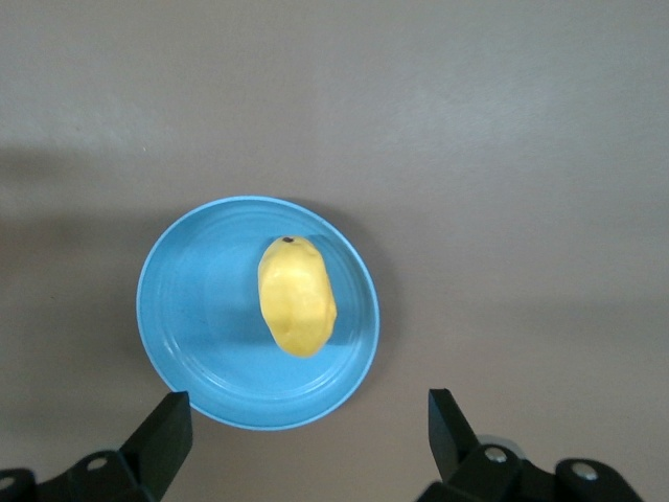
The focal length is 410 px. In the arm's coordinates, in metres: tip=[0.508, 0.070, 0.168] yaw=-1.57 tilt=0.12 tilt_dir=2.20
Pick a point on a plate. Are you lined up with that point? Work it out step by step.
Plate: at (188, 313)
Spot straight below the gripper: (341, 288)
Offset right in the picture ≈ -0.132 m
Offset up in the picture ≈ -0.024 m
Picture right, in the arm's axes = (cos(yaw), sin(yaw)) = (cos(-1.57), sin(-1.57)) = (0.001, -1.000)
Picture up, in the arm's axes = (-sin(yaw), cos(yaw)) = (1.000, 0.001)
Move = offset right × picture right + offset up × picture up = -0.132 × (0.001, -1.000) + (-0.024) × (1.000, 0.001) = (-0.024, 0.132) m
Target = tip + move = (0.508, 0.070) + (-0.024, 0.132) = (0.484, 0.202) m
Length of the move = √((-0.024)² + 0.132²) = 0.134 m
Lined up (within 0.02 m)? 0.134 ≥ 0.02, so no
